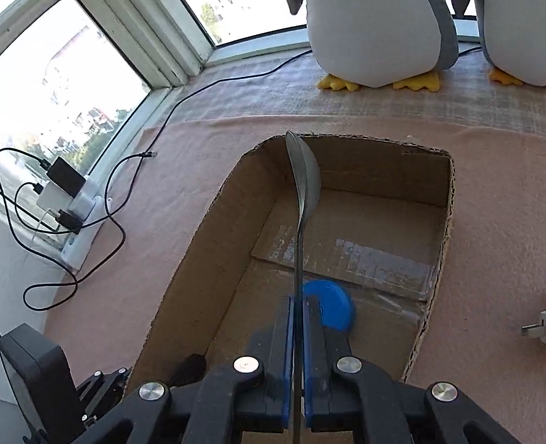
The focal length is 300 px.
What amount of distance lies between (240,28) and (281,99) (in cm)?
24.4

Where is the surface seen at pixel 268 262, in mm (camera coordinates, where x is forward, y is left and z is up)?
(260, 4, -35)

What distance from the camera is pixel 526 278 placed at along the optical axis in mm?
158

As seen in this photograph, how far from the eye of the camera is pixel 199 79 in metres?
0.553

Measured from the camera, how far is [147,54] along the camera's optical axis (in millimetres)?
509

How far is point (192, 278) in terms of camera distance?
229 mm

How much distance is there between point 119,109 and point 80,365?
47.1cm

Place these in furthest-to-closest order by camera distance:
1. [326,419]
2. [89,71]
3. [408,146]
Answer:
[89,71] > [408,146] > [326,419]

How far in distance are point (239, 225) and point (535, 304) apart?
242mm

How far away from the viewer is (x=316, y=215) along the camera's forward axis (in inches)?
10.16

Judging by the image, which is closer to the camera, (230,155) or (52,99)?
(230,155)

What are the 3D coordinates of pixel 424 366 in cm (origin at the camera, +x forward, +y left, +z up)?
(16.6, -9.8, -9.6)

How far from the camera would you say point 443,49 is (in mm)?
251

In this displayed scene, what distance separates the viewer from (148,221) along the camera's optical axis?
0.380 meters

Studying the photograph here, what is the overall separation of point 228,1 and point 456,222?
1.711ft

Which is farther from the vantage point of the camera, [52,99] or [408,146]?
[52,99]

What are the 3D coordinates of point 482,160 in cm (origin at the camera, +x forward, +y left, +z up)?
(21.7, -18.1, 5.5)

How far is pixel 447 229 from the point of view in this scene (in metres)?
0.140

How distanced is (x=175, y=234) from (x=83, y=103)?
36.9 cm

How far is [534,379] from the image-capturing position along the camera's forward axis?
0.122 meters

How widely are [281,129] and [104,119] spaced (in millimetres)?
393

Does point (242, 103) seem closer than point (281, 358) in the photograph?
No

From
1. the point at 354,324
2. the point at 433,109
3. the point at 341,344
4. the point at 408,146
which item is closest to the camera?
the point at 341,344
